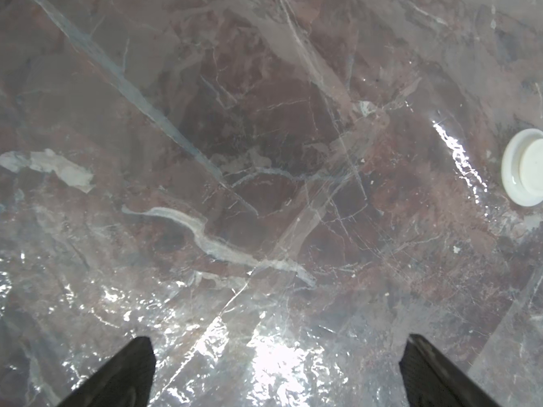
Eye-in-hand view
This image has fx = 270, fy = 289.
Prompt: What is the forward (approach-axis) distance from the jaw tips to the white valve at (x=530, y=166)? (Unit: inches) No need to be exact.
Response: Looks like 5 inches.

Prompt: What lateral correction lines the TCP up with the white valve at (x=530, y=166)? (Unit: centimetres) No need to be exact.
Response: 18 centimetres right or so.

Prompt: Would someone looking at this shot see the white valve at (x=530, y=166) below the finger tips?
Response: No.

